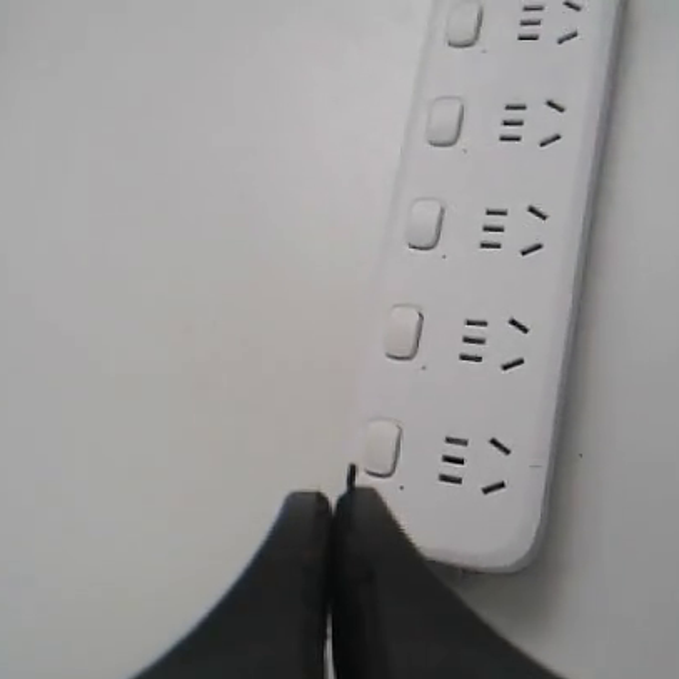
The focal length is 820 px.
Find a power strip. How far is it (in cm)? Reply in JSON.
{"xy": [482, 259], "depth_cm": 29.4}
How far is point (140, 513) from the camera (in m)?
0.34
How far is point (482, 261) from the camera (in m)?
0.29
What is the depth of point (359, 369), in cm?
29.5
